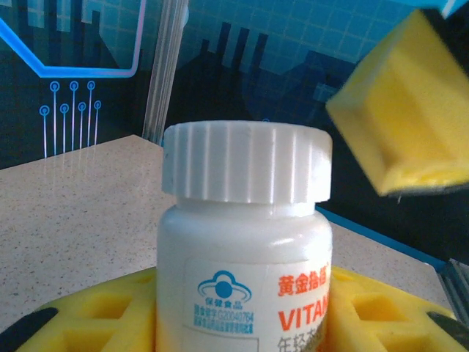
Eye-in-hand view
Query: Is the ribbed white cap near 239,161 down or up from the white ribbed-cap vitamin bottle as it appears in the image?
Result: up
Query: Is the ribbed white cap near 239,161 too wide for a parallel gripper with a 3 centimeters stroke?
Result: no
